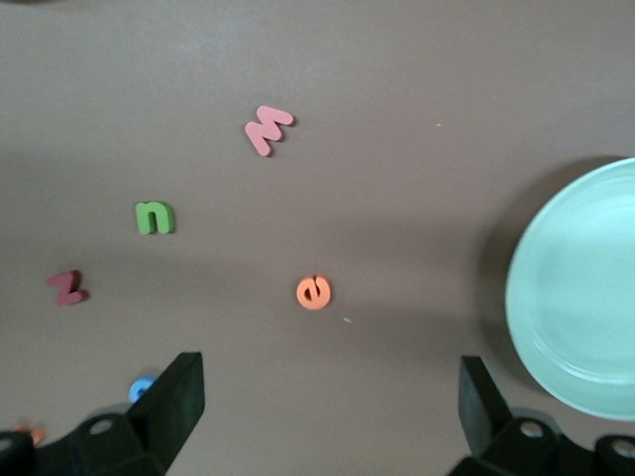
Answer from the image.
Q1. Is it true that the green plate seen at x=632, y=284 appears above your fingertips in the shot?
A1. yes

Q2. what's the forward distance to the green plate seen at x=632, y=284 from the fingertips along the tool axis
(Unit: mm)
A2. 162 mm

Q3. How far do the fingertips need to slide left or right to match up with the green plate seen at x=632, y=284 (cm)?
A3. 21.6 cm right

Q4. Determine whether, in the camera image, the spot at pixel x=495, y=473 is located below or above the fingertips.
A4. below

